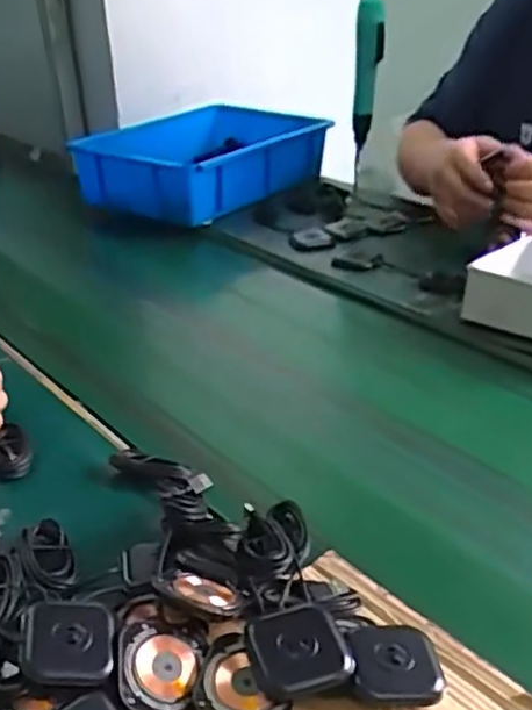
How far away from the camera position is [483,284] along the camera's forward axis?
2.894 feet

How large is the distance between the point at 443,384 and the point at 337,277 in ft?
0.926

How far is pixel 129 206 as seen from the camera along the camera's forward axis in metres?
1.267

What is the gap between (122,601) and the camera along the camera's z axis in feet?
1.564

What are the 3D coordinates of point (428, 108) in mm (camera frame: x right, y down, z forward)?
(257, -380, 1367)

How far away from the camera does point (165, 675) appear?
16.59 inches

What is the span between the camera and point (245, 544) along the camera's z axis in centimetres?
52.8

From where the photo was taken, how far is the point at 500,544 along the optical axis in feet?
2.104

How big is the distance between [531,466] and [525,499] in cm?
3.9

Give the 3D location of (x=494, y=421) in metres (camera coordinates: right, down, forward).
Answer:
(0.224, 0.074, 0.766)

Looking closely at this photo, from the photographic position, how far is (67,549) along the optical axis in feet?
1.776

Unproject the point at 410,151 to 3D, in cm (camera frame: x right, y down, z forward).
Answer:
(22.0, -29.9, 129.6)

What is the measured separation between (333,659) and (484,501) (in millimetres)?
303

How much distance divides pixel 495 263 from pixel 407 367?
164mm

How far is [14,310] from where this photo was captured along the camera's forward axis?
1.126 m

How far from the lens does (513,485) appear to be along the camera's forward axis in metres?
0.692
